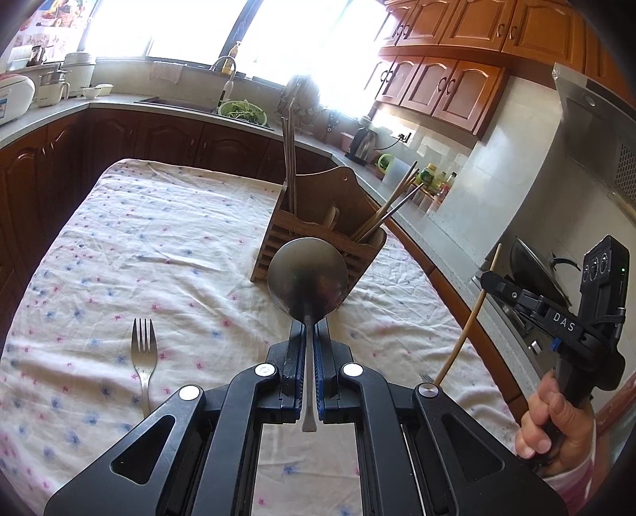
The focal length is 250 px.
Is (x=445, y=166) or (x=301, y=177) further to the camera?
(x=445, y=166)

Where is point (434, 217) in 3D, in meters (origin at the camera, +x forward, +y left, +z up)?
(0.998, -0.584, 0.195)

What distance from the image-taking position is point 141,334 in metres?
0.20

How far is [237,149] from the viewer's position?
1.14 metres

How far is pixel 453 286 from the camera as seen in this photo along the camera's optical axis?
57.4cm

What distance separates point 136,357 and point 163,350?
1.19 inches

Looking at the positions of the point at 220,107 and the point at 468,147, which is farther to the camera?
the point at 220,107

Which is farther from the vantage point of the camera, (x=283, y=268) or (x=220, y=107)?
(x=220, y=107)

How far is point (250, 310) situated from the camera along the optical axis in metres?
0.30

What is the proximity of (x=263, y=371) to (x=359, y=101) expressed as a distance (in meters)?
2.21

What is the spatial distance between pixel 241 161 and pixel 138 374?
1.21 m

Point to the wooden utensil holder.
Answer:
(330, 234)

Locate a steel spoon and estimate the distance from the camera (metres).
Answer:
(308,274), 0.101 metres

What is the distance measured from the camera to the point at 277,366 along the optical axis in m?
0.08

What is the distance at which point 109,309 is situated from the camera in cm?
19.9

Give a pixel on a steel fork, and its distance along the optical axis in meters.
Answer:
(144, 357), 0.186 meters

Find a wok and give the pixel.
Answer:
[533, 270]

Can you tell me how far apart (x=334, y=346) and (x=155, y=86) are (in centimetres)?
187.0

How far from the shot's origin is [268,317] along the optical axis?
0.983ft

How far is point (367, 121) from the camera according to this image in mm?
1771

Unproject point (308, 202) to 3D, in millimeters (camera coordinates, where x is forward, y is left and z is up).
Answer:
(335, -3, 81)

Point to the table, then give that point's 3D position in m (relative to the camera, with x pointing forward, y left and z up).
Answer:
(159, 238), at (0.318, 0.217, 0.032)
